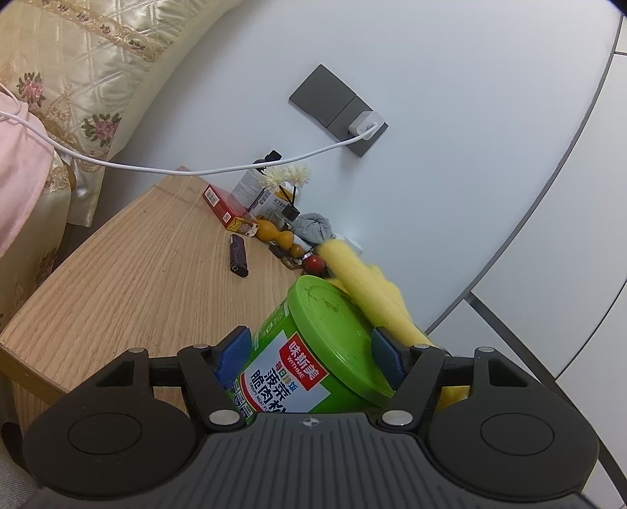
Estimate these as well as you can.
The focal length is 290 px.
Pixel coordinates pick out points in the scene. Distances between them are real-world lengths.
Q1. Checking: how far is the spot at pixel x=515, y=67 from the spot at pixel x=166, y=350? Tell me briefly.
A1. Roughly 82.4 cm.

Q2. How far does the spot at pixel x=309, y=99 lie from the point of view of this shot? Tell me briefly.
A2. 44.5 cm.

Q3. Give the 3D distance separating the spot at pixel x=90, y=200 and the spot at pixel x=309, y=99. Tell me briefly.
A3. Around 39.5 cm, point to point.

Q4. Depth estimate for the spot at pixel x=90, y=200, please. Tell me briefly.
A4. I'd say 35.3 cm.

